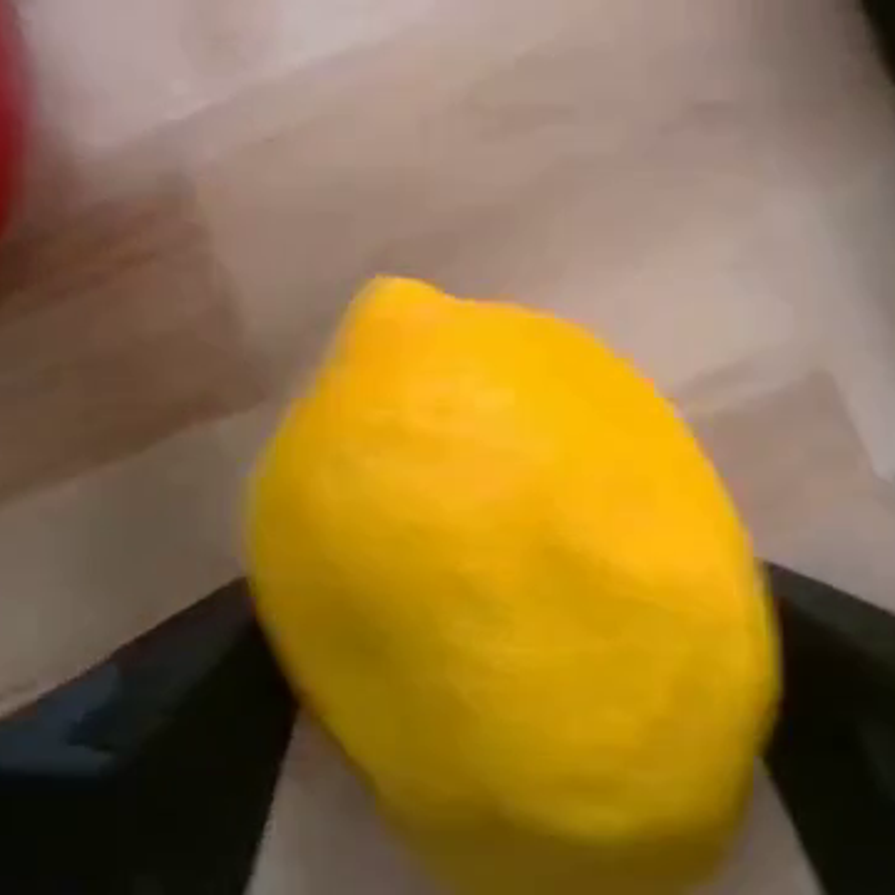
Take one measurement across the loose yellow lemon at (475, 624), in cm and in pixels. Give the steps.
Physical size ≈ 5.0 cm
Edge pixels: (325, 732), (708, 459)
Size in the image = √((708 − 325)² + (732 − 459)²) = 470 px
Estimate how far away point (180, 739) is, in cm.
6.7
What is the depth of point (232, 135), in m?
0.118
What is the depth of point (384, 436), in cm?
7.9
